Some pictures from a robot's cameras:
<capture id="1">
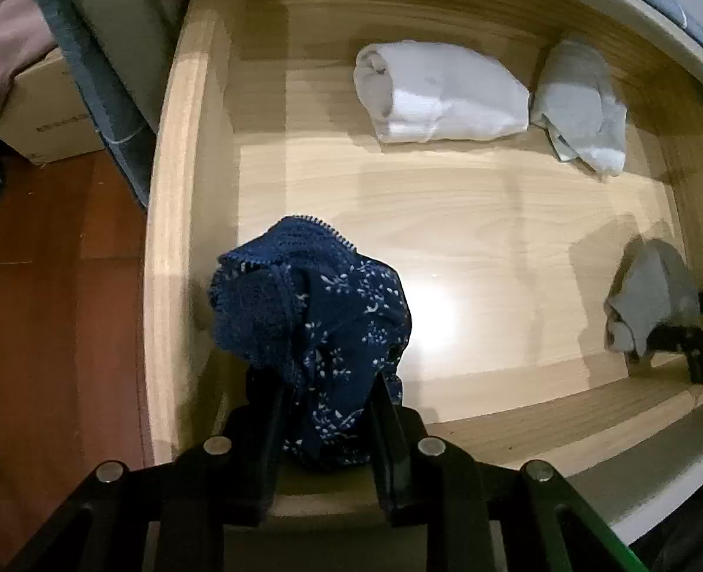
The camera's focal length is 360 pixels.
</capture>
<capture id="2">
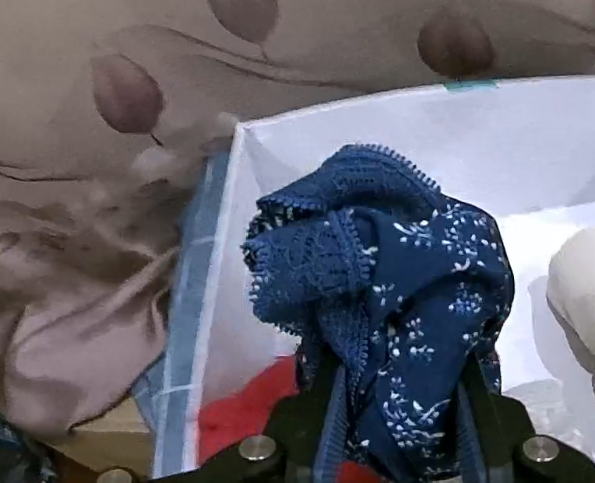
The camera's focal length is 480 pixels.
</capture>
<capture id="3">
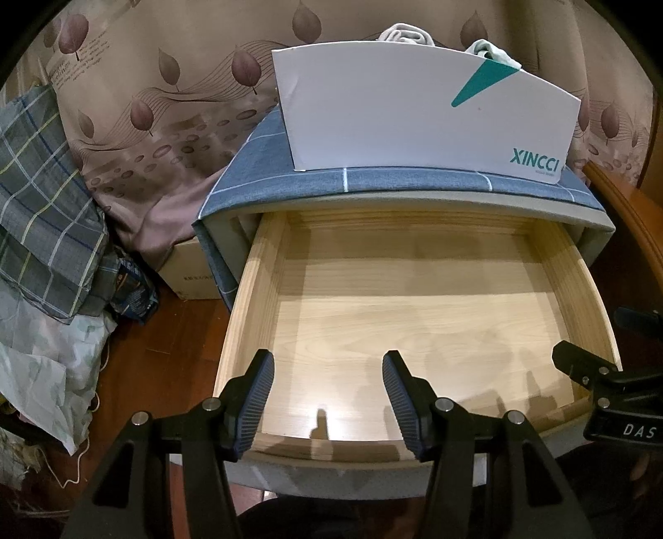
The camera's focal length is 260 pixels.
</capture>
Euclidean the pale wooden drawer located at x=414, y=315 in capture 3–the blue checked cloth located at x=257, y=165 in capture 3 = 23cm.
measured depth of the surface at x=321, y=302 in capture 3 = 29cm.
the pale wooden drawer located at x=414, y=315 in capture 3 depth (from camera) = 27cm.
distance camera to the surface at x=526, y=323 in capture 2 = 27cm.
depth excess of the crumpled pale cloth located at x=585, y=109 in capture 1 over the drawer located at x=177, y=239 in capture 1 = 9cm.
